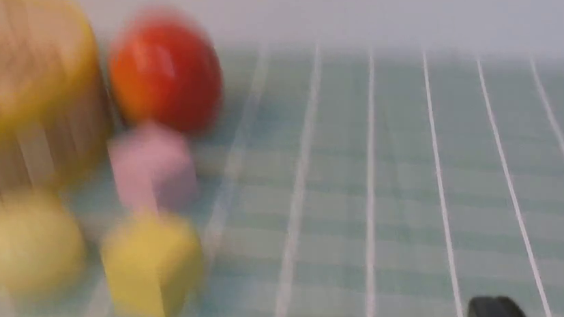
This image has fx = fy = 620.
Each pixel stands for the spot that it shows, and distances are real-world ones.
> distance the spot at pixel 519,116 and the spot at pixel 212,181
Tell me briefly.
roughly 26.4 cm
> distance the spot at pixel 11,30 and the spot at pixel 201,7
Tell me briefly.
roughly 15.5 cm
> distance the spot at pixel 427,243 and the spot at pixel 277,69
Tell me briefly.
roughly 26.3 cm
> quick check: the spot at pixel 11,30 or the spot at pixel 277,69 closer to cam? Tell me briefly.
The spot at pixel 11,30 is closer.
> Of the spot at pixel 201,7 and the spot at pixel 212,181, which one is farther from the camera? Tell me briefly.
The spot at pixel 201,7 is the more distant one.
